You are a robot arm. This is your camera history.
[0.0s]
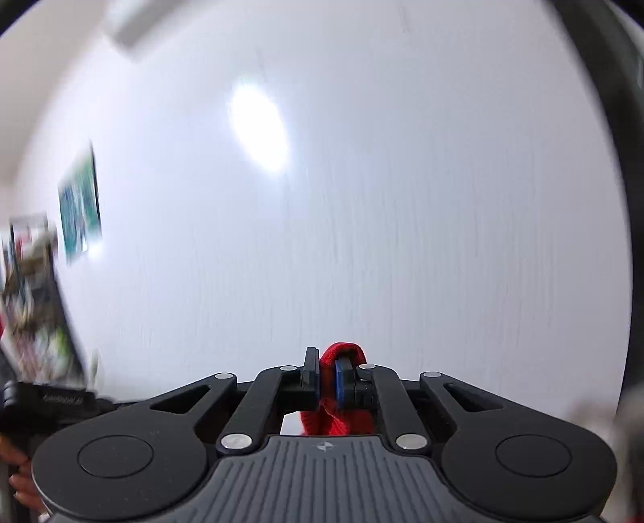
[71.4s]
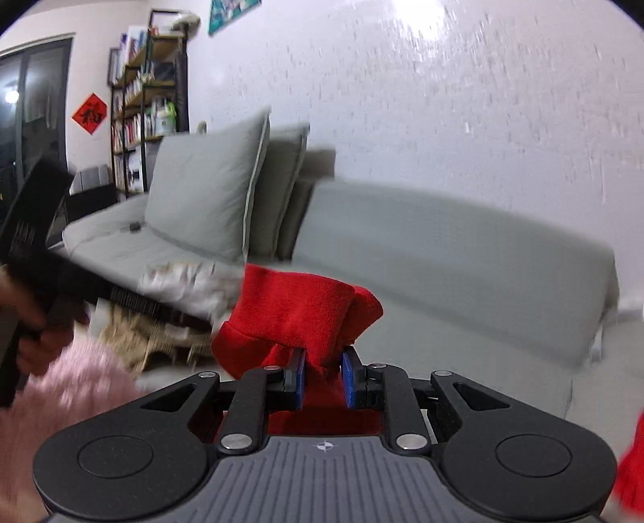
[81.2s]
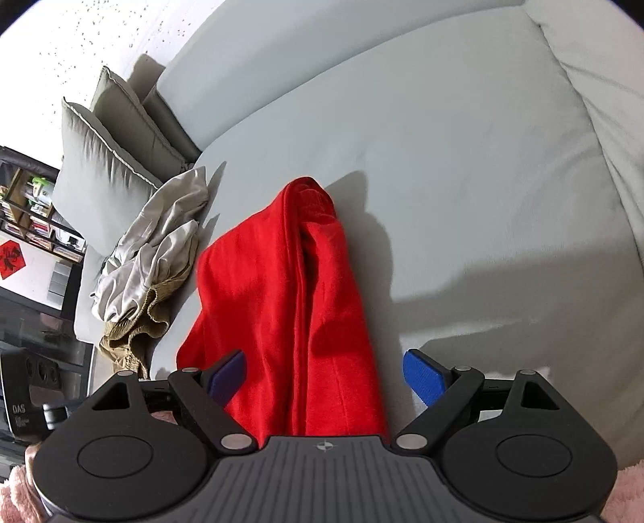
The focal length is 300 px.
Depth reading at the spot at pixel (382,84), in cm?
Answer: ~31.8 cm
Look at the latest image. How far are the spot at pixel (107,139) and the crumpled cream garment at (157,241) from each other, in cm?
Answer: ~46.4 cm
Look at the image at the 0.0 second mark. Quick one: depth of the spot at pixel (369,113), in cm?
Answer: ~58.0 cm
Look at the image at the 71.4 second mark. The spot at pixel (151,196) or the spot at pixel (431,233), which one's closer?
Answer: the spot at pixel (431,233)
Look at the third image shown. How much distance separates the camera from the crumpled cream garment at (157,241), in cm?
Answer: ~43.9 cm
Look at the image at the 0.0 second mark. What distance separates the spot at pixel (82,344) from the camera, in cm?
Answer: ~120.3 cm
